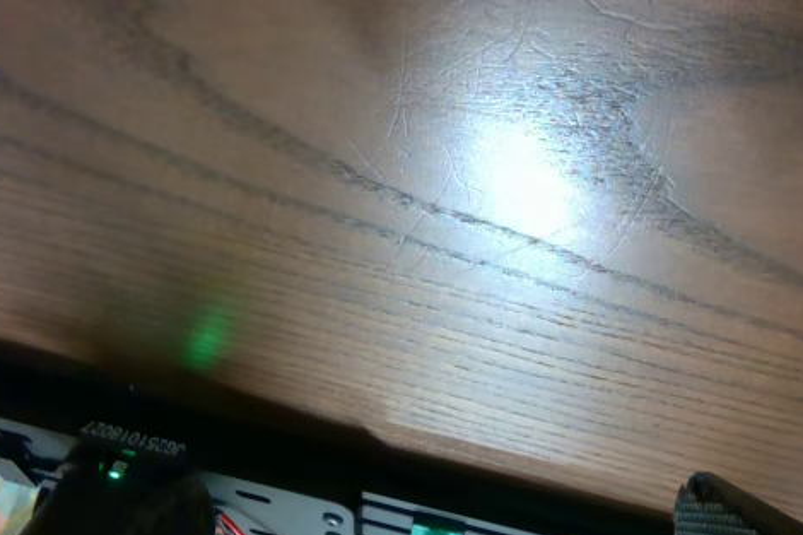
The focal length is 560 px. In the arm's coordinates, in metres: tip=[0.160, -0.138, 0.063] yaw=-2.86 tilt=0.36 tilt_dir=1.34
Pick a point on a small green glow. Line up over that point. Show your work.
Small green glow: pixel (204, 334)
Where the gripper would land: (493, 240)
Offset right in the picture ≈ -0.105 m
Offset up in the picture ≈ -0.061 m
Picture right, in the arm's axes = (cos(yaw), sin(yaw)) = (cos(-2.86), sin(-2.86)) = (-0.961, -0.278)
Picture up, in the arm's axes = (-sin(yaw), cos(yaw)) = (0.278, -0.961)
Move = offset right × picture right + offset up × picture up = -0.105 × (-0.961, -0.278) + (-0.061) × (0.278, -0.961) = (0.084, 0.088) m
Goal = tip + move = (0.160, -0.138) + (0.084, 0.088) = (0.244, -0.050) m
Distance to move = √(0.084² + 0.088²) = 0.122 m
Lined up before the move (within 0.02 m)? 0.122 ≥ 0.02, so no
